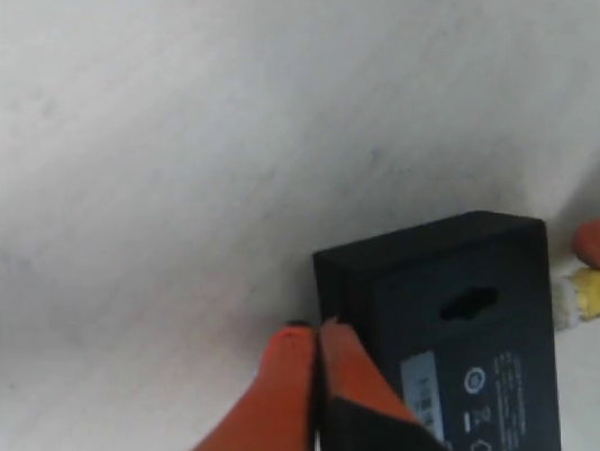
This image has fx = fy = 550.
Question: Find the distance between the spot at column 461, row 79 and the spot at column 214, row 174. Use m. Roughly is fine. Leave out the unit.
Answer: 0.07

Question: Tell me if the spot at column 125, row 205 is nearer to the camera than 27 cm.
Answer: yes

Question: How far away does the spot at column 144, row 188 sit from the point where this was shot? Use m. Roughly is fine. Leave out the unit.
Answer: 0.11

